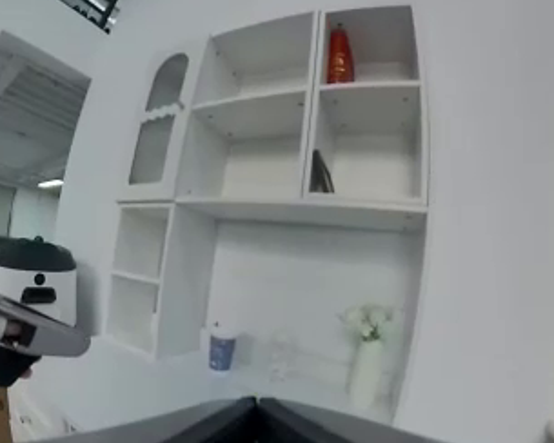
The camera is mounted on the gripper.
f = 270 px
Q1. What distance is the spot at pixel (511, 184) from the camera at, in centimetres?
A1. 69.3 cm

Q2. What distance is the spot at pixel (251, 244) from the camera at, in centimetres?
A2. 96.6 cm

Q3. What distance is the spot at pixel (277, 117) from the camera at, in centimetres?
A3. 87.2 cm

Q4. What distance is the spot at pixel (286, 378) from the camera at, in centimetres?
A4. 72.2 cm

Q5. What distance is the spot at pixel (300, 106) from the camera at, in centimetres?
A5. 79.8 cm

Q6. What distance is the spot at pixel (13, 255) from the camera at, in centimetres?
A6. 84.9 cm

